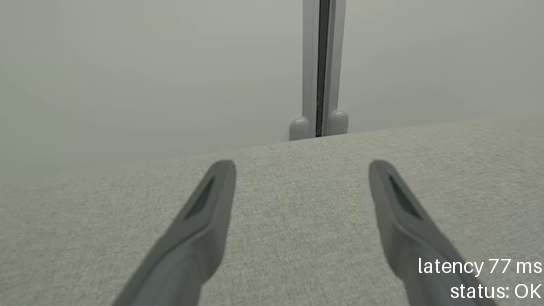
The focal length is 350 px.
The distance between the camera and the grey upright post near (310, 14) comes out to 587 millimeters.
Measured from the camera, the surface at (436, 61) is 674 millimeters away.
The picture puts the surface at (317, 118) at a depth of 700 millimeters.
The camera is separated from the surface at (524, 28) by 672 millimeters.
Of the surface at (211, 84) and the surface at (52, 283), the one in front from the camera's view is the surface at (52, 283).
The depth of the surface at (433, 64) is 676 millimeters.
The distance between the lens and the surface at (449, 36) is 653 millimeters.
